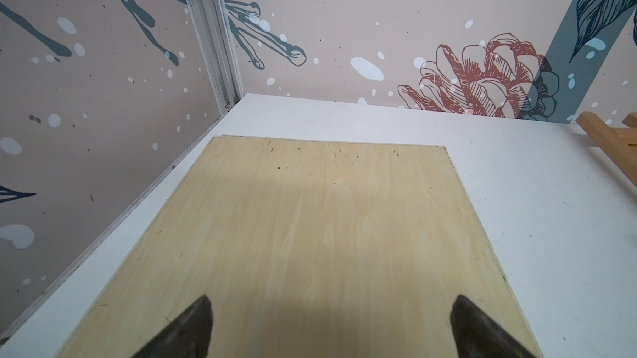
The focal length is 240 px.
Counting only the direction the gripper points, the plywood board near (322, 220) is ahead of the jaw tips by 12 cm.
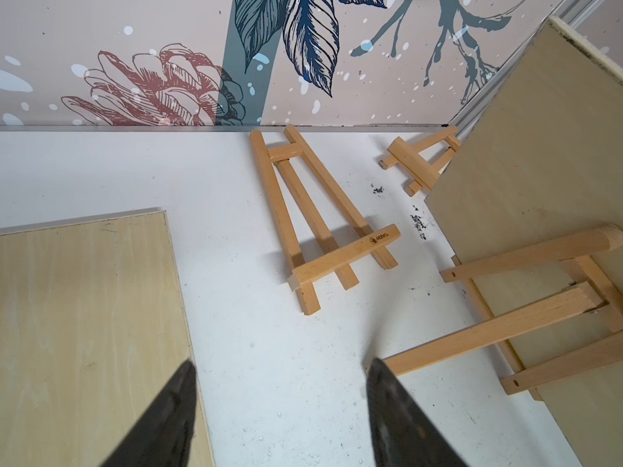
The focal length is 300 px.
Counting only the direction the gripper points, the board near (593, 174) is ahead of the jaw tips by 17 cm.
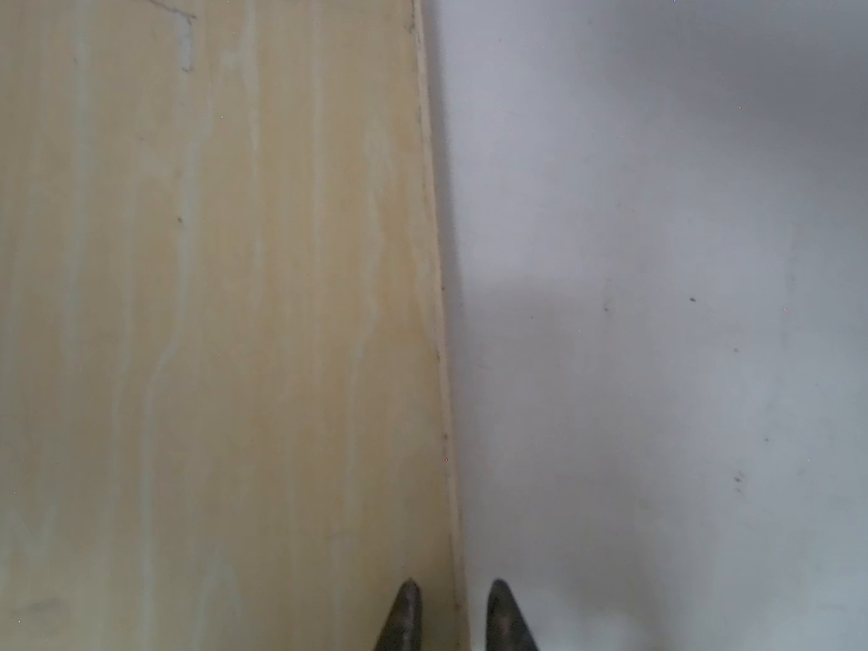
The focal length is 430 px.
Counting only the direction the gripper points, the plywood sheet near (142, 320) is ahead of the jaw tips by 3 cm.
